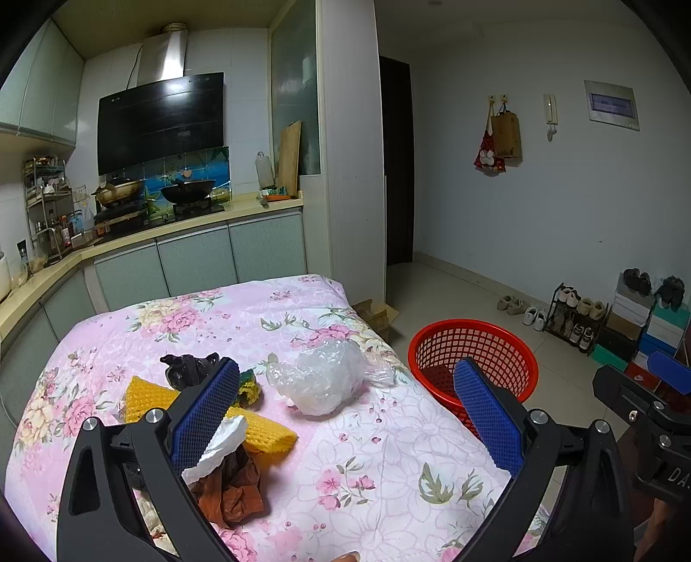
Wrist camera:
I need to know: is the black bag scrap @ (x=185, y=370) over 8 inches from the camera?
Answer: Yes.
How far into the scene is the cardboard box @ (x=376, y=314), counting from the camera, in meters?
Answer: 1.278 meters.
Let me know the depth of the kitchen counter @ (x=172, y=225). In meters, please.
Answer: Maybe 1.011 meters.
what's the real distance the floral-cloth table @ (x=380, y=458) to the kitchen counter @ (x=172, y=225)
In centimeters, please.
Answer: Somewhere around 122.8 centimeters.
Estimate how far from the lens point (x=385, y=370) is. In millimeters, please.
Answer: Depth: 312 millimeters.
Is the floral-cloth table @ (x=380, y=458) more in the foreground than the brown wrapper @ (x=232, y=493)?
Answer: No.
